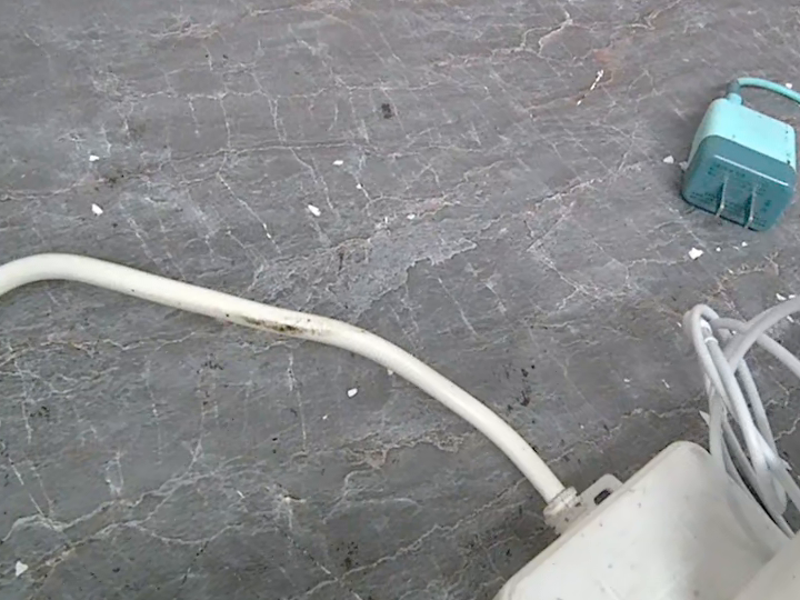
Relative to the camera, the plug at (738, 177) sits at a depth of 30.6 centimetres.
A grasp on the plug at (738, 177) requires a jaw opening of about 4.4 centimetres.
